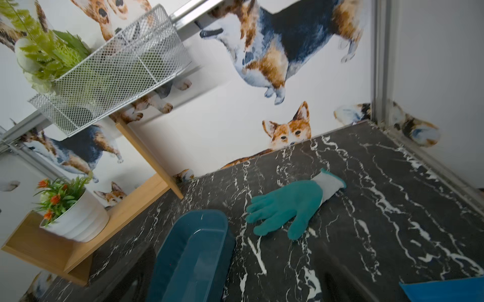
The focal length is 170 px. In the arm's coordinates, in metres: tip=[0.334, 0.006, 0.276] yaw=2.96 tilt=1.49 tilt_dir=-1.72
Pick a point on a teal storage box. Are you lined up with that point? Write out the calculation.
Teal storage box: pixel (189, 259)
Spot straight below the gripper: below the picture
Offset right in the picture ~ -0.238 m
Offset up in the picture ~ 0.171 m
Picture right, in the arm's axes = (cos(yaw), sin(yaw)) = (cos(2.96), sin(2.96)) = (-0.984, 0.181)
Picture up, in the arm's axes = (-sin(yaw), cos(yaw)) = (-0.181, -0.984)
Move = offset right * picture right + offset up * picture up = -0.238 * (-0.984, 0.181) + 0.171 * (-0.181, -0.984) = (0.203, -0.211) m
Goal = tip + move = (0.334, 0.006) + (0.203, -0.211) = (0.537, -0.205) m
Length of the move = sqrt(0.203**2 + (-0.211)**2) = 0.293 m
Lined up (within 0.02 m)? 0.293 >= 0.02, so no
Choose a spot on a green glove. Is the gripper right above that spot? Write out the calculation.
Green glove: pixel (287, 206)
Spot straight below the gripper: below the picture
Offset right in the picture ~ 0.024 m
Offset up in the picture ~ 0.211 m
Picture right, in the arm's axes = (cos(yaw), sin(yaw)) = (cos(2.96), sin(2.96)) = (-0.984, 0.181)
Picture up, in the arm's axes = (-sin(yaw), cos(yaw)) = (-0.181, -0.984)
Move = offset right * picture right + offset up * picture up = 0.024 * (-0.984, 0.181) + 0.211 * (-0.181, -0.984) = (-0.062, -0.203) m
Goal = tip + move = (0.334, 0.006) + (-0.062, -0.203) = (0.272, -0.197) m
Length of the move = sqrt((-0.062)**2 + (-0.203)**2) = 0.212 m
Lined up (within 0.02 m)? 0.212 >= 0.02, so no
